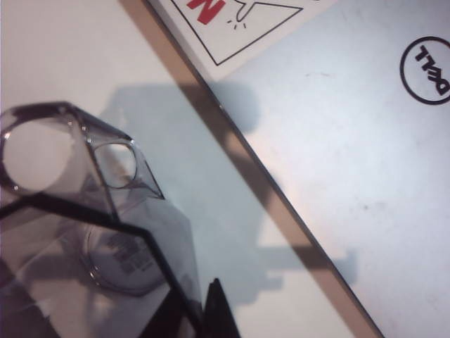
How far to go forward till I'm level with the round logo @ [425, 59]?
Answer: 133 mm
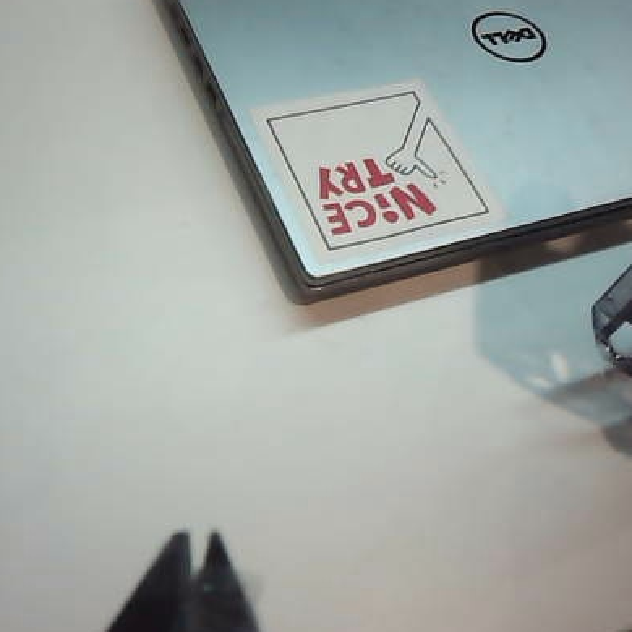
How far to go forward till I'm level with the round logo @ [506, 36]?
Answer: 337 mm
